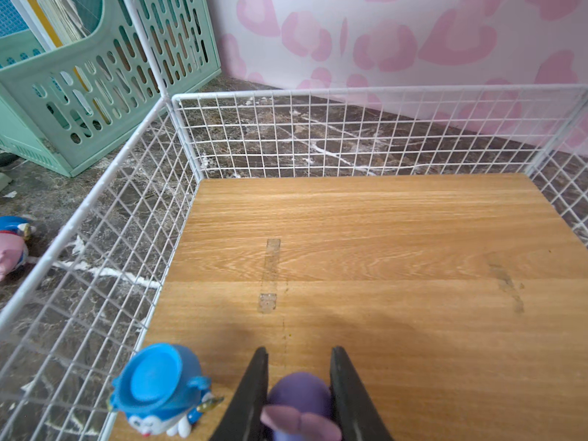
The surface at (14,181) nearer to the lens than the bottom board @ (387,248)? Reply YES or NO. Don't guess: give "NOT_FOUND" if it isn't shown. NO.
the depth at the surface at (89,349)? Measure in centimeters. Around 15.4 centimeters.
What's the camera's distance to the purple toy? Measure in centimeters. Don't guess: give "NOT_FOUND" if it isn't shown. Around 7.7 centimeters.
